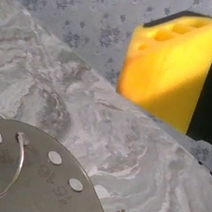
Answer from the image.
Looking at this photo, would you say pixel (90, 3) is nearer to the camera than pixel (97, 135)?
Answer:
no
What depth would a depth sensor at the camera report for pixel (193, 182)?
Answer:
600mm from the camera.
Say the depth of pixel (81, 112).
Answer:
559mm, roughly.
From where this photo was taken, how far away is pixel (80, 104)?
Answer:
Close to 571mm.
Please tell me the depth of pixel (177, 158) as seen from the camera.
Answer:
About 624mm from the camera.
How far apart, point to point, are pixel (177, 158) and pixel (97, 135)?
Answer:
My estimate is 164mm.
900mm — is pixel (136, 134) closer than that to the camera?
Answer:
yes
